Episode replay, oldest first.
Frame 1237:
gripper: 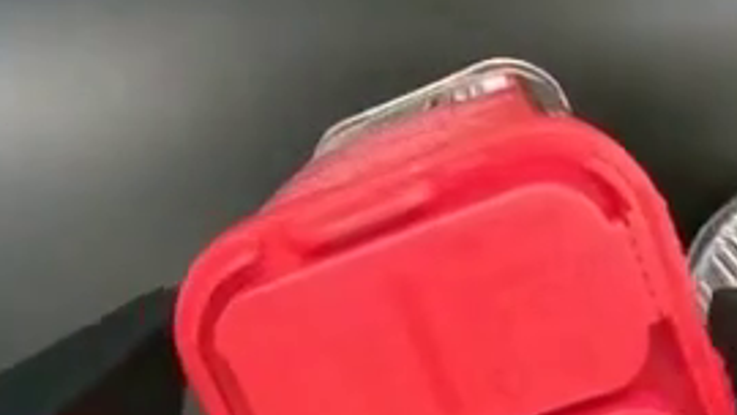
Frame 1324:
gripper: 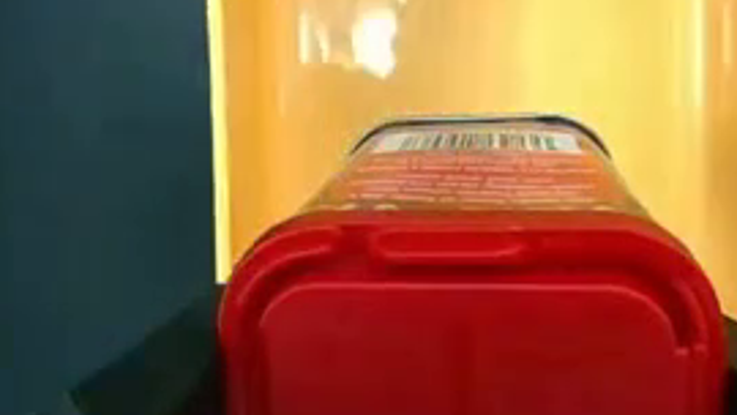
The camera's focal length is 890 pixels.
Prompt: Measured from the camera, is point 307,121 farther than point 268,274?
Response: yes

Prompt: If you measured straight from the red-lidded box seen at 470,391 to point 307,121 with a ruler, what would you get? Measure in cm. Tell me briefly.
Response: It comes to 15.6 cm.

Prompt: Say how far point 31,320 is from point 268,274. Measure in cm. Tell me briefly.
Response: Around 17.3 cm, point to point.

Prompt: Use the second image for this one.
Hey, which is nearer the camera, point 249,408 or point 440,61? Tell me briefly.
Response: Looks like point 249,408.

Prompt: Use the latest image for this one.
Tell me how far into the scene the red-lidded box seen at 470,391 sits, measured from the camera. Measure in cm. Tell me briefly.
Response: Close to 8.0 cm.

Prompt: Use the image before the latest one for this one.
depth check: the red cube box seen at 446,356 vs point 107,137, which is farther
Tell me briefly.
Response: Point 107,137 is farther.

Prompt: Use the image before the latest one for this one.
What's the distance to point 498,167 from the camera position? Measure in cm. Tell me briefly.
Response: Approximately 7.7 cm.

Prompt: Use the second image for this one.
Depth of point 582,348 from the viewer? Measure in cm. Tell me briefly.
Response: Its depth is about 7.7 cm.

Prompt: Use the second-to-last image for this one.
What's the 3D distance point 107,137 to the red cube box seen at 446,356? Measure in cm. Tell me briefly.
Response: Straight line: 10.8 cm.

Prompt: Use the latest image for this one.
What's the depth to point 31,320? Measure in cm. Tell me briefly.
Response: The camera is 23.2 cm from point 31,320.

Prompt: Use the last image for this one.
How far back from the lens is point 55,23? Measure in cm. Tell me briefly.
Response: 22.4 cm, roughly.

